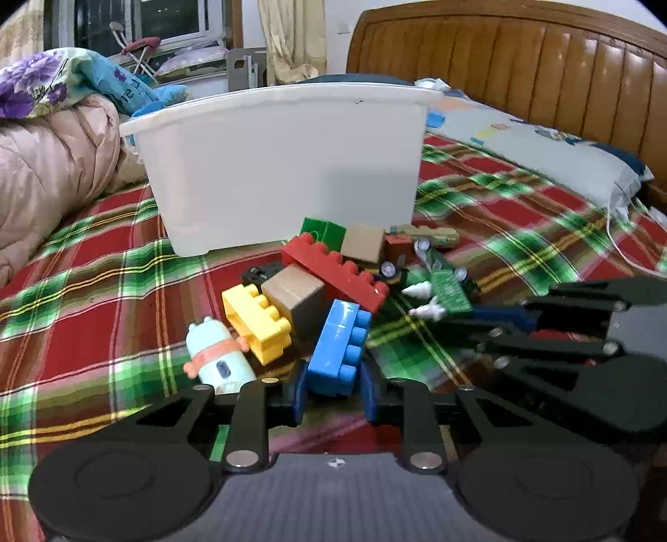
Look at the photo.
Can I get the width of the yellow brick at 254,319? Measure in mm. 29 mm
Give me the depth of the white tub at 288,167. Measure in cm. 22.9 cm
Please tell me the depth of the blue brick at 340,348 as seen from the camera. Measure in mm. 147 mm
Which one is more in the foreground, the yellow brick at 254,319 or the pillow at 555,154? The yellow brick
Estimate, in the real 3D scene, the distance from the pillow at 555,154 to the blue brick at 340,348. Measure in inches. 24.4 in
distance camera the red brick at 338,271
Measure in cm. 18.9 cm
